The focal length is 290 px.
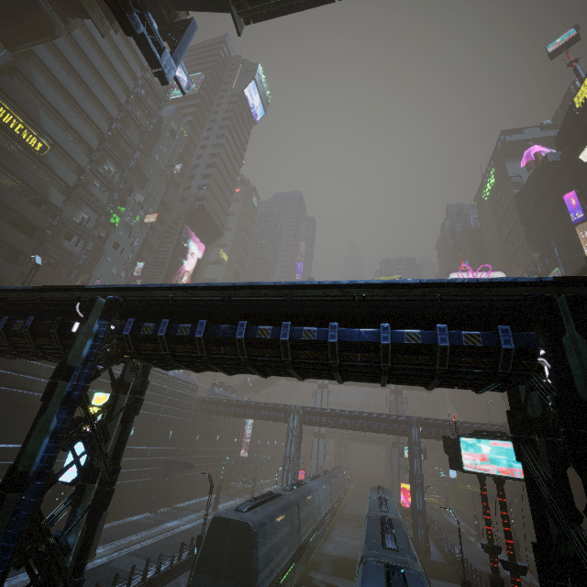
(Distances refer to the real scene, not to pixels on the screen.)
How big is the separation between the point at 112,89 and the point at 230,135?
31.3 m

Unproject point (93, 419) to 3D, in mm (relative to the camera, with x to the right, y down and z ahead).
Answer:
(-6481, 4079, 9492)

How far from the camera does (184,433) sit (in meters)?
36.1

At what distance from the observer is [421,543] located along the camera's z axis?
97.3ft

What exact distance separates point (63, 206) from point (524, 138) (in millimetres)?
95220

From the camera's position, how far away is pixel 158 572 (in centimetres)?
1641

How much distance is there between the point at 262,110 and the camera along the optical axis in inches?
3071

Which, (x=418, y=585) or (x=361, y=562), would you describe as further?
(x=361, y=562)

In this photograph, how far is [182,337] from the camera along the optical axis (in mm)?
9633

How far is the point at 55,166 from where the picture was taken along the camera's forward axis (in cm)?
3061

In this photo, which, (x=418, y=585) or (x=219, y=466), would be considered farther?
(x=219, y=466)

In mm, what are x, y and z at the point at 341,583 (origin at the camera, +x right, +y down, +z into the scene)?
(3691, 22254, 22500)

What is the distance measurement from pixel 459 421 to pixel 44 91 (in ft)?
179

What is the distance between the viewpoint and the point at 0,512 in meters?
7.79

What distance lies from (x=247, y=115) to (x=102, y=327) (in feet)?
261

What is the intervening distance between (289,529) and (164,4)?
113 feet

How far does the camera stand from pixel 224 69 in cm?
7512

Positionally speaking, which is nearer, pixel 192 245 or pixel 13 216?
pixel 13 216

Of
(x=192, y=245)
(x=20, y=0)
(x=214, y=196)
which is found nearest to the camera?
(x=20, y=0)

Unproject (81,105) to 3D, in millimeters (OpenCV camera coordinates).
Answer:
(-24122, -21309, 33344)

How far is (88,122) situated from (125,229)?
1367 centimetres

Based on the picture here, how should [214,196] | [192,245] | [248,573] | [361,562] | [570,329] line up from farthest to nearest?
[192,245]
[214,196]
[361,562]
[248,573]
[570,329]

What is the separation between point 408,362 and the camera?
7488 millimetres
